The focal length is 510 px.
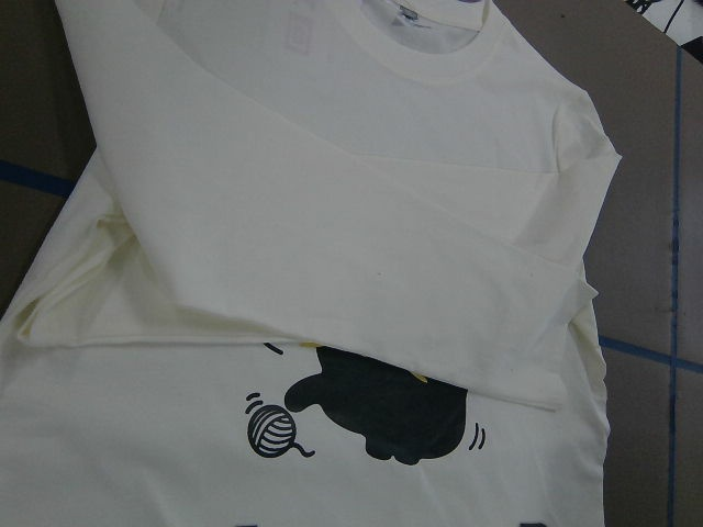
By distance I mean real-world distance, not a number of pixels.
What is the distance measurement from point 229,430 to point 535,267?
29.8cm

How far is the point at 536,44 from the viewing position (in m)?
0.501

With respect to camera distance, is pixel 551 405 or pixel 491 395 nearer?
pixel 491 395

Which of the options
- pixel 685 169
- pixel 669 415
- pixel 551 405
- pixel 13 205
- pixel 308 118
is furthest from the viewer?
pixel 685 169

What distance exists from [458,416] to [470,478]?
0.156ft

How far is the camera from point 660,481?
1.687ft

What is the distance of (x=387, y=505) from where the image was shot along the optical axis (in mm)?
350

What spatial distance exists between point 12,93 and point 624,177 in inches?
21.63

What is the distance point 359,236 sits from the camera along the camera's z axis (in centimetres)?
36.8

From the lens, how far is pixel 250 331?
1.045 ft

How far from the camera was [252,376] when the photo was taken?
316 millimetres

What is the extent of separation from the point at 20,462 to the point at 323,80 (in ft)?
0.976

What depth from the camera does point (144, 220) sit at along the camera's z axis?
0.964ft

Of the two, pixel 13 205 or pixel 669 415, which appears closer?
pixel 13 205

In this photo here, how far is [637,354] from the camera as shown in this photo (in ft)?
1.707

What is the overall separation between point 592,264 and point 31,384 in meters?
0.472

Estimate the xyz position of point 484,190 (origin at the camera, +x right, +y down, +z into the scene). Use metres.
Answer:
(0.114, -0.066, 0.440)

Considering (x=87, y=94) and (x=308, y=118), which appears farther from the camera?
(x=308, y=118)

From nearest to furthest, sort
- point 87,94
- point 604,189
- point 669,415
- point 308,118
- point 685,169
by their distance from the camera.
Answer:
point 87,94 → point 308,118 → point 604,189 → point 669,415 → point 685,169

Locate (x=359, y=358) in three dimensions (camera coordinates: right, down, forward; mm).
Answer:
(5, 64, 355)

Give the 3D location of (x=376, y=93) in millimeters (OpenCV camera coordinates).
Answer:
(19, -133, 393)

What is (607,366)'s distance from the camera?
19.47 inches

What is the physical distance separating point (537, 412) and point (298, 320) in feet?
0.771
